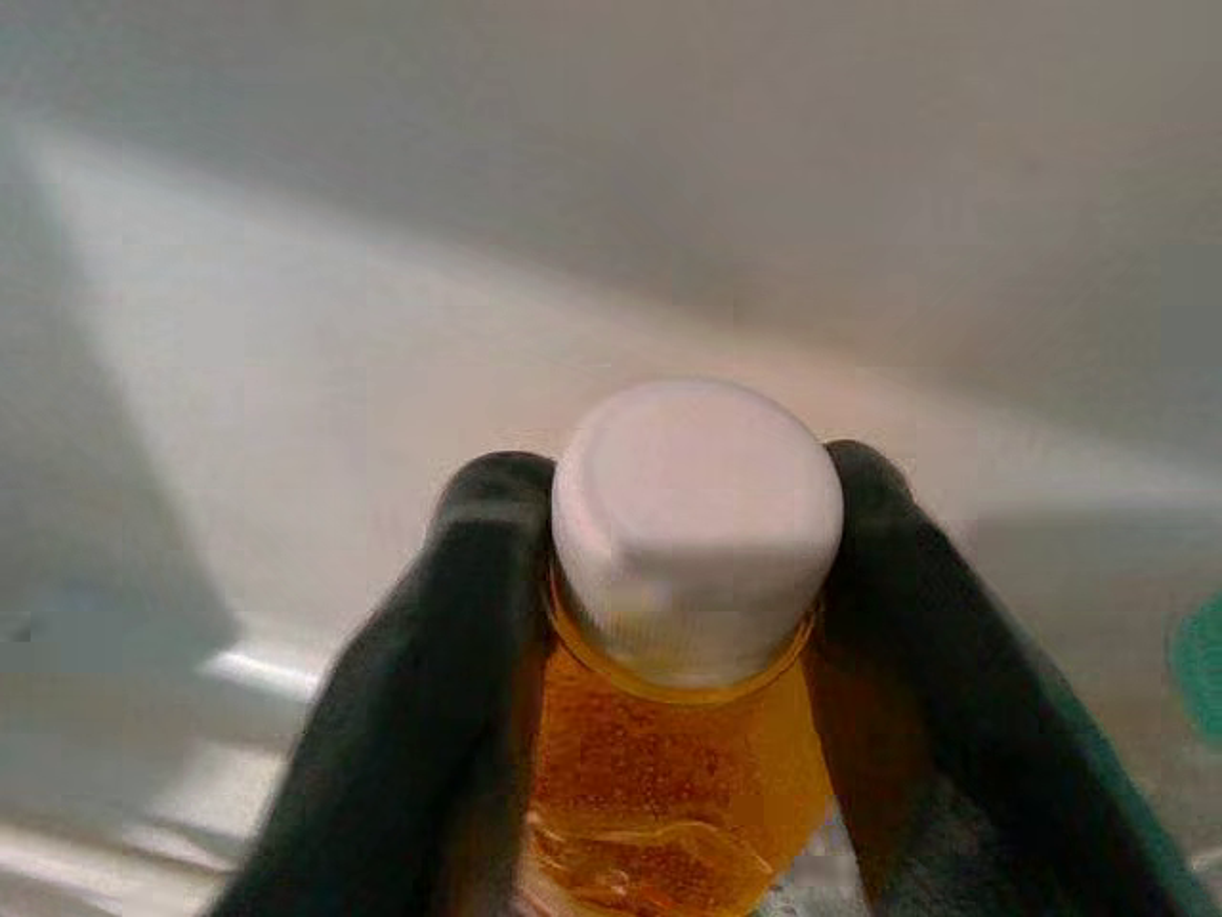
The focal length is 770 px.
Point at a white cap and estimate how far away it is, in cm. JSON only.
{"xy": [697, 505], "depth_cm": 7.2}
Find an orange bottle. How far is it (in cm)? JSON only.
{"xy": [680, 791], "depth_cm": 9.4}
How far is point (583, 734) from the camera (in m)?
0.09
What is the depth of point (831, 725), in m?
0.08
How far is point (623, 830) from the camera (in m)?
0.10
